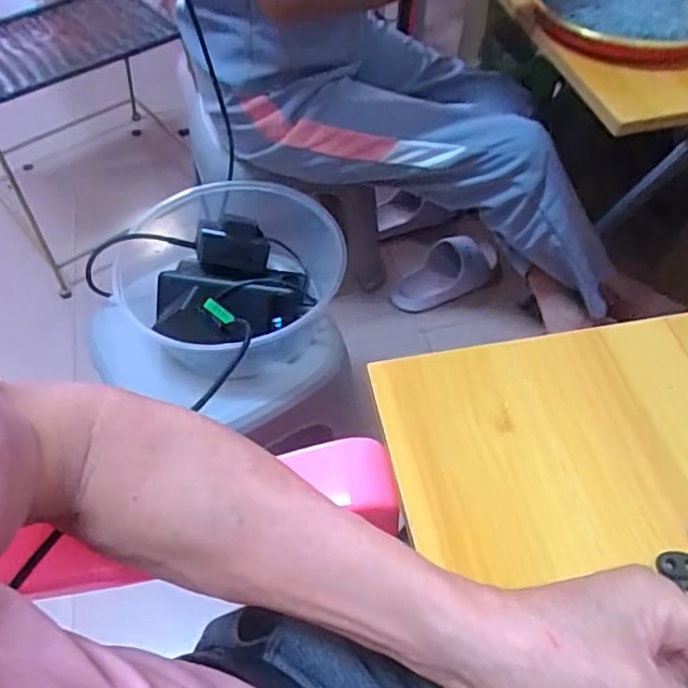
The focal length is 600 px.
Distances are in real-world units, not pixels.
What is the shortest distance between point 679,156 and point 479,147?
345 mm

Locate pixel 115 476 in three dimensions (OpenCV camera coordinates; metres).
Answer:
(-0.116, 0.067, 0.300)

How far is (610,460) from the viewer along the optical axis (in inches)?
14.85

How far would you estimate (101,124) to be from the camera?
143.1 cm

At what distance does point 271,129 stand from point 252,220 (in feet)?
0.455

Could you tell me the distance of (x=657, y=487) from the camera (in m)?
0.365

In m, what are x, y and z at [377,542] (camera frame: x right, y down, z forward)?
(0.016, 0.095, 0.286)

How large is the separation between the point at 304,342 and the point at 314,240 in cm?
13.3

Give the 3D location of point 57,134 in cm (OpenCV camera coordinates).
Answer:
(-64.6, -46.9, 136.0)

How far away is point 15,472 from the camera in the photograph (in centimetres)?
27.6

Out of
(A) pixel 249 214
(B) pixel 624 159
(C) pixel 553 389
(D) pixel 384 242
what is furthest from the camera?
(D) pixel 384 242

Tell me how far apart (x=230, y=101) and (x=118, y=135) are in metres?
0.847

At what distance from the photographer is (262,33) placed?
0.706 meters

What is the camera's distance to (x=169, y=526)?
11.72 inches

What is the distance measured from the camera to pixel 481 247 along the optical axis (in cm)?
111.4

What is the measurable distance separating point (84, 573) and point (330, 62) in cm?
66.9

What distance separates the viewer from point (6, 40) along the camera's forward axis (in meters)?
1.056

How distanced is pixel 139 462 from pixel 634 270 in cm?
100.2

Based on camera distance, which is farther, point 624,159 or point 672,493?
point 624,159

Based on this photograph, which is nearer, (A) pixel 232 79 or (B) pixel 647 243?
(A) pixel 232 79

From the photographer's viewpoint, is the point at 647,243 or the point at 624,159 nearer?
the point at 624,159

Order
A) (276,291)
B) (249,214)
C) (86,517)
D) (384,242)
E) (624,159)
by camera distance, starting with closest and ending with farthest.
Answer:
(86,517)
(276,291)
(249,214)
(624,159)
(384,242)

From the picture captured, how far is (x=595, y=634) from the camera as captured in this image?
0.250 metres
